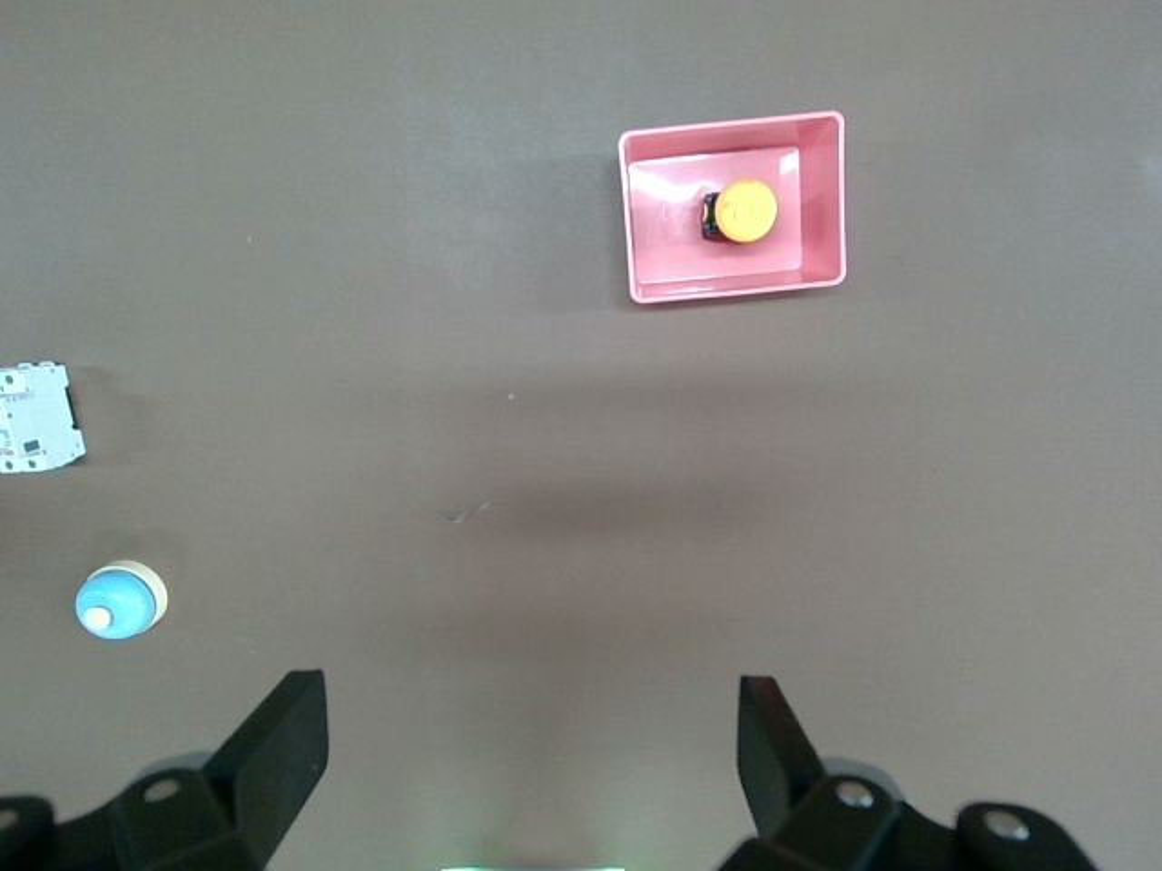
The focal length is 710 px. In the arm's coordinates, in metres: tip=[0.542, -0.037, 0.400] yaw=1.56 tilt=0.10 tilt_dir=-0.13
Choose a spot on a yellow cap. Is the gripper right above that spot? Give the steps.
Yellow cap: pixel (745, 207)
Where the gripper would land: (572, 406)
Offset right in the picture ≈ 0.113 m
Offset up in the picture ≈ 0.140 m
Picture right, in the arm's axes = (cos(yaw), sin(yaw)) = (cos(1.56), sin(1.56)) = (0.011, 1.000)
Picture up, in the arm's axes = (-sin(yaw), cos(yaw)) = (-1.000, 0.011)
Move = offset right * picture right + offset up * picture up = 0.113 * (0.011, 1.000) + 0.140 * (-1.000, 0.011) = (-0.139, 0.115) m
Target = tip + move = (0.542, -0.037) + (-0.139, 0.115) = (0.403, 0.078) m
Length of the move = sqrt((-0.139)^2 + 0.115^2) = 0.180 m
Lined up (within 0.02 m)? 0.180 >= 0.02, so no
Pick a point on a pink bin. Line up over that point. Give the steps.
Pink bin: pixel (672, 164)
Where the gripper would land: (572, 406)
Offset right in the picture ≈ 0.077 m
Offset up in the picture ≈ 0.180 m
Picture right, in the arm's axes = (cos(yaw), sin(yaw)) = (cos(1.56), sin(1.56)) = (0.011, 1.000)
Picture up, in the arm's axes = (-sin(yaw), cos(yaw)) = (-1.000, 0.011)
Move = offset right * picture right + offset up * picture up = 0.077 * (0.011, 1.000) + 0.180 * (-1.000, 0.011) = (-0.179, 0.079) m
Target = tip + move = (0.542, -0.037) + (-0.179, 0.079) = (0.363, 0.042) m
Length of the move = sqrt((-0.179)^2 + 0.079^2) = 0.196 m
Lined up before moving (within 0.02 m)? 0.196 >= 0.02, so no
